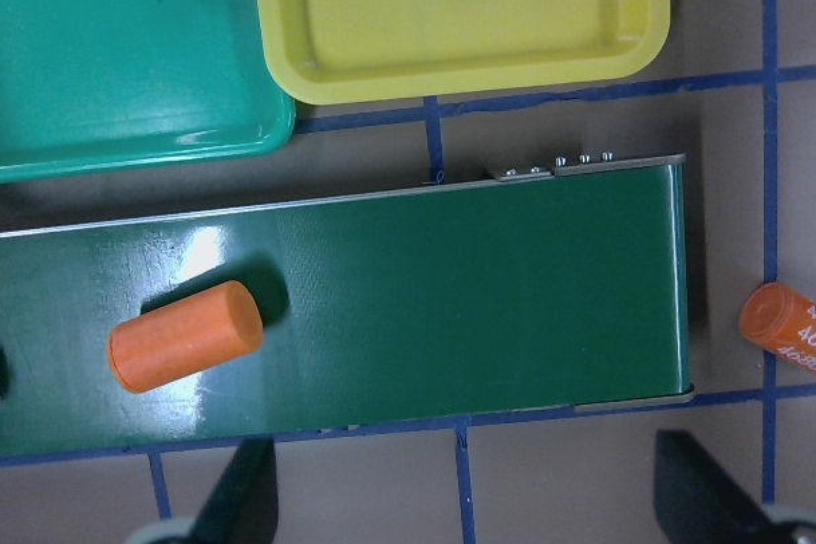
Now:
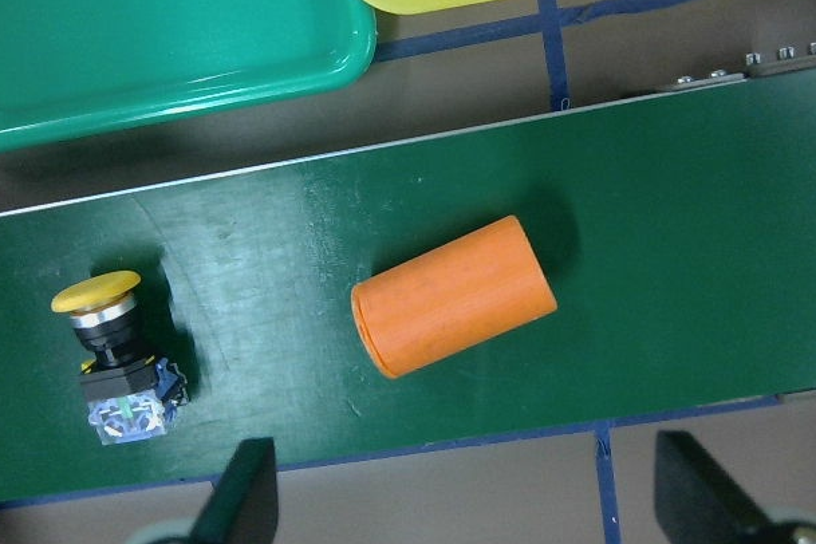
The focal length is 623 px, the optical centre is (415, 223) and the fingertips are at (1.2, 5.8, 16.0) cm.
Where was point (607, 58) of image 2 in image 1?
[473, 143]
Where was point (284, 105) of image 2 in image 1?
[220, 164]
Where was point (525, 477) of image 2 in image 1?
[400, 462]
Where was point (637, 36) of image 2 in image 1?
[496, 129]
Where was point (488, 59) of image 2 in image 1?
[383, 138]
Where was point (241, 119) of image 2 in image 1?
[186, 173]
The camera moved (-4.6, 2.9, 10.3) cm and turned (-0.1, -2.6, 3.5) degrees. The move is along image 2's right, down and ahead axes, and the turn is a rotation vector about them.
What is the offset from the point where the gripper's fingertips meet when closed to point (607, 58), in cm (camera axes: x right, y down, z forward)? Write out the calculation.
Match in image 1: (473, 143)
Lens distortion: small
With the camera's turn undone = (473, 143) rotated by (0.1, 2.6, -3.5) degrees = (497, 137)
Parallax in x = 497 − 607 = -110 px
Pixels from centre = 497 − 415 = 82 px
Depth = (focal length × move right − pixels from centre × move ahead) / parallax = (623 × (-4.6) − 82 × 10.3) / (-110) = (-2865.8 − 844.6) / (-110) = -3710.4 / (-110) = 33.7 cm
Right of the camera = (x − centre x) × depth / focal length = (607 − 415) × 33.7 / 623 = 10.4 cm
Down from the camera = (y − centre y) × depth / focal length = (58 − 223) × 33.7 / 623 = -8.9 cm
Offset = (right, down, depth) − fingertips = (10.4, -8.9, 33.7) − (1.2, 5.8, 16.0) = (9.2, -14.7, 17.7) cm
Would the fingertips close on that exact spot? no
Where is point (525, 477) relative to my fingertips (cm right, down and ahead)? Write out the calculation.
Match in image 1: (400, 462)
Lens distortion: small
With the camera's turn undone = (400, 462) rotated by (0.1, 2.6, -3.5) degrees = (443, 460)
Parallax in x = 443 − 525 = -82 px
Pixels from centre = 443 − 415 = 28 px
Depth = (focal length × move right − pixels from centre × move ahead) / parallax = (623 × (-4.6) − 28 × 10.3) / (-82) = (-2865.8 − 288.4) / (-82) = -3154.2 / (-82) = 38.5 cm
Right of the camera = (x − centre x) × depth / focal length = (525 − 415) × 38.5 / 623 = 6.8 cm
Down from the camera = (y − centre y) × depth / focal length = (477 − 223) × 38.5 / 623 = 15.7 cm
Offset = (right, down, depth) − fingertips = (6.8, 15.7, 38.5) − (1.2, 5.8, 16.0) = (5.6, 9.9, 22.5) cm
Would the fingertips close on that exact spot? no
